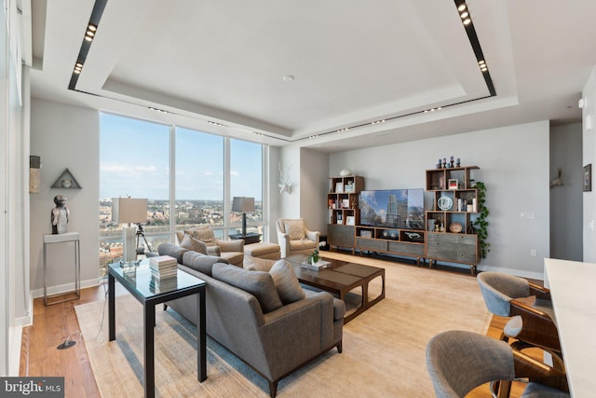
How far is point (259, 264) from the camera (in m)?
2.859
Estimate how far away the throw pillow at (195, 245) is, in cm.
321.1
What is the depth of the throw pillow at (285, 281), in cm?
207.8
